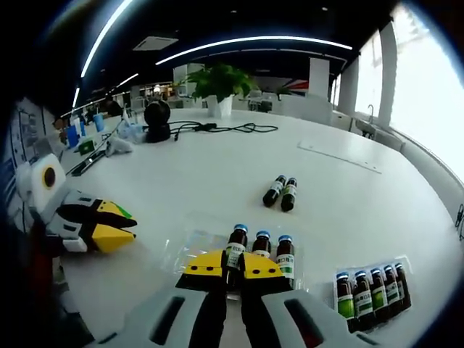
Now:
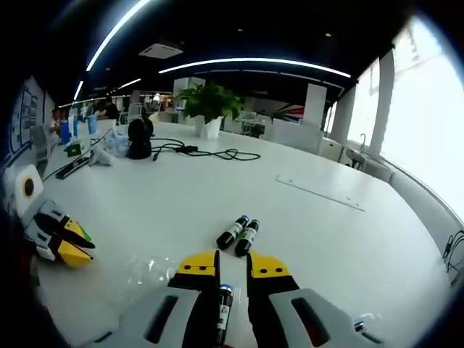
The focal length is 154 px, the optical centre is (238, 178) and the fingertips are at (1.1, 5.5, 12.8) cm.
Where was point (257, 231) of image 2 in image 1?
[296, 187]
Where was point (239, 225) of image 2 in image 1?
[280, 183]
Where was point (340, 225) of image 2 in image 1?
[362, 185]
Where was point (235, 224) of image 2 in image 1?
[275, 182]
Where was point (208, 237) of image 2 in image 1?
[251, 198]
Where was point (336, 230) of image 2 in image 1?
[361, 188]
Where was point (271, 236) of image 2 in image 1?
[308, 193]
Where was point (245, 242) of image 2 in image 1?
[289, 196]
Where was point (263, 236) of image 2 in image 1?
[301, 194]
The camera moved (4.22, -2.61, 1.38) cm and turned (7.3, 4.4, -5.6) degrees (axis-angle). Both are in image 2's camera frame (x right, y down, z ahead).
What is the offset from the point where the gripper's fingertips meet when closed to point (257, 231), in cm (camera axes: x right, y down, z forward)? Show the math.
Same point in image 1: (296, 187)
Lens distortion: too large to triangulate
Estimated depth: about 22.2 cm
Right of the camera: about 2.8 cm
Down from the camera: about 8.0 cm
From the fingertips = (right, down, depth) - fingertips = (2.8, 8.0, 22.2) - (1.1, 5.5, 12.8) = (1.7, 2.5, 9.4) cm
Would the fingertips close on that exact spot? no
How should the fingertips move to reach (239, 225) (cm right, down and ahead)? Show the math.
Same point in image 1: (280, 183)
Lens distortion: small
With the camera's turn undone = (280, 183) rotated by (-7.3, -4.4, 5.6) degrees = (266, 206)
Shift in x = 266 - 239 = 27 px
Pixels from centre = 266 - 238 = 28 px
Depth = (focal length * move right - pixels from centre * move ahead) / shift = (154 * 4.22 - 28 * 1.38) / 27 = (649.88 - 38.64) / 27 = 611.24 / 27 = 22.6 cm
Right of the camera: about 0.2 cm
Down from the camera: about 7.1 cm
From the fingertips = (right, down, depth) - fingertips = (0.2, 7.1, 22.6) - (1.1, 5.5, 12.8) = (-0.9, 1.6, 9.8) cm
Would the fingertips close on that exact spot? no
